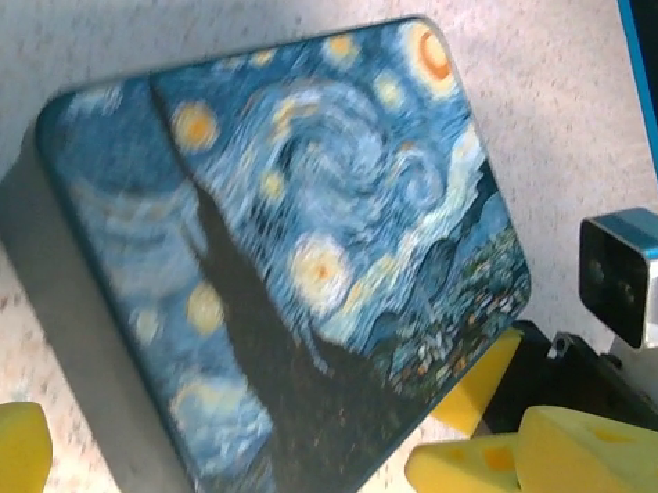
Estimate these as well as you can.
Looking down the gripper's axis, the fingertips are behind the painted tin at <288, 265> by 0.064 m.
